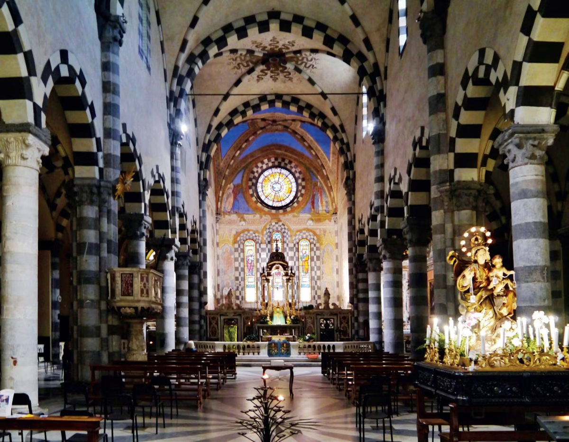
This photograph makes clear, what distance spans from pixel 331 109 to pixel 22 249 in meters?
23.2

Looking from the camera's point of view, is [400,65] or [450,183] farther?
[400,65]

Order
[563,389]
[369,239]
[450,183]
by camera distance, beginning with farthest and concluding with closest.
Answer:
[369,239]
[450,183]
[563,389]

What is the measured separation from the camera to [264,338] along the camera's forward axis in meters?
34.1

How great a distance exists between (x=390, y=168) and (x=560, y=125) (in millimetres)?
6727

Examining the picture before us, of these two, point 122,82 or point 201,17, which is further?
point 201,17

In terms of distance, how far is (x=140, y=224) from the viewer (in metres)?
20.5

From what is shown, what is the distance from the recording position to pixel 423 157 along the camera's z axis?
19453 mm

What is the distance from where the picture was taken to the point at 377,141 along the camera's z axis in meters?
25.5

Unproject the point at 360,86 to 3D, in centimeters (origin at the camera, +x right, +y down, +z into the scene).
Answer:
(335, -595, 3114)

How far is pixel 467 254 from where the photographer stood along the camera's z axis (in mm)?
14984

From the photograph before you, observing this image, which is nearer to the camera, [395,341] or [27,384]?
[27,384]

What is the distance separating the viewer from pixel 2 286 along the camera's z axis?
1196 centimetres

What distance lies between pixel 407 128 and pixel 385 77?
5.18 m

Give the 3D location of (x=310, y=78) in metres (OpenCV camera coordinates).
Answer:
(1.18, -6.55, 32.22)

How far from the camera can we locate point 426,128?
18.3 m

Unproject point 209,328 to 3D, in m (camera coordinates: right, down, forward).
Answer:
(-4.06, 5.83, 38.22)

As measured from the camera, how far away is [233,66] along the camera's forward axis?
103 feet

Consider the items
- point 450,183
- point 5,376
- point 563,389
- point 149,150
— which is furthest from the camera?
point 149,150

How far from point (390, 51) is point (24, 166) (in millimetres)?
15769

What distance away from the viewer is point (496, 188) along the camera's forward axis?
25.0 meters

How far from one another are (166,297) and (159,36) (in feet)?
30.5

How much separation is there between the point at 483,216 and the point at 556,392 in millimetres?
8383
